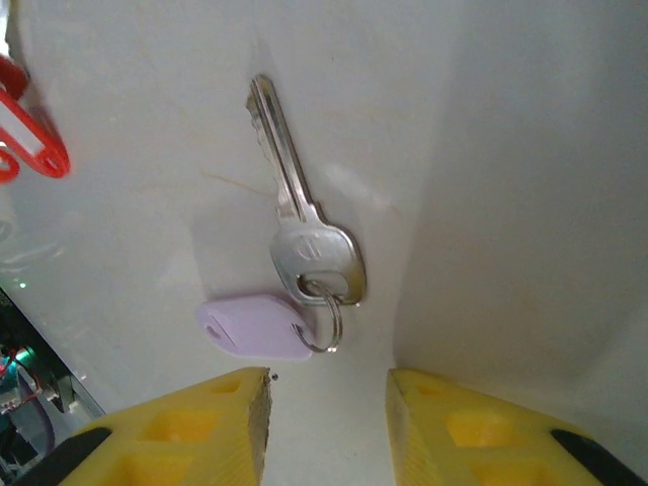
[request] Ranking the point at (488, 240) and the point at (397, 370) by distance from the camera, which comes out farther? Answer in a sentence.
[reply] Seen from the camera, of the point at (488, 240) and the point at (397, 370) the further one is the point at (397, 370).
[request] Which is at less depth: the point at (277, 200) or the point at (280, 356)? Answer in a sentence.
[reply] Between the point at (277, 200) and the point at (280, 356), the one that comes first in depth is the point at (277, 200).
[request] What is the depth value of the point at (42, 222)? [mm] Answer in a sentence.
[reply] Looking through the camera, the point at (42, 222) is about 199 millimetres away.
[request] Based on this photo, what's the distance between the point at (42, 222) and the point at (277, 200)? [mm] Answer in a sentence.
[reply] The direct distance between the point at (42, 222) and the point at (277, 200) works out to 169 millimetres.
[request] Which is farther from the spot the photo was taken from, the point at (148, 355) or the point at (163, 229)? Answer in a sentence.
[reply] Between the point at (148, 355) and the point at (163, 229), the one lying at greater depth is the point at (148, 355).
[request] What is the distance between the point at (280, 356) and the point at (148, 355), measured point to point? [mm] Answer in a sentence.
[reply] The distance of the point at (280, 356) from the point at (148, 355) is about 99 millimetres.
